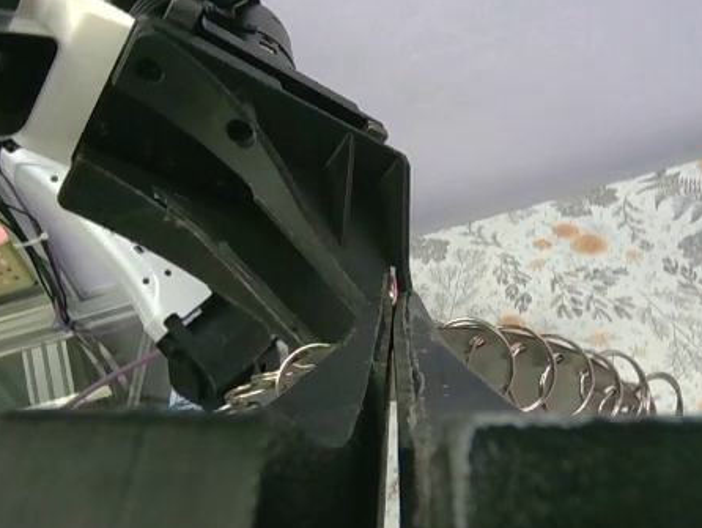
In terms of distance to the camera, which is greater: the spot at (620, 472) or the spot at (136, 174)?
the spot at (136, 174)
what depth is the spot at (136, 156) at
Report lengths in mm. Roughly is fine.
approx. 204mm
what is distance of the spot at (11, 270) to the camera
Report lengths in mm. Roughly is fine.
approx. 896mm
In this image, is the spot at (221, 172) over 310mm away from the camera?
no
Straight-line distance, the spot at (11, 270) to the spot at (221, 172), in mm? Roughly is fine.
approx. 814mm
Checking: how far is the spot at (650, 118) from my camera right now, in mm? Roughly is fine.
approx. 823mm
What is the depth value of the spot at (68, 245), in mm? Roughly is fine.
approx. 823mm
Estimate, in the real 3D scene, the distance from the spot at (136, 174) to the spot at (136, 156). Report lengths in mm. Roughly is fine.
approx. 6mm
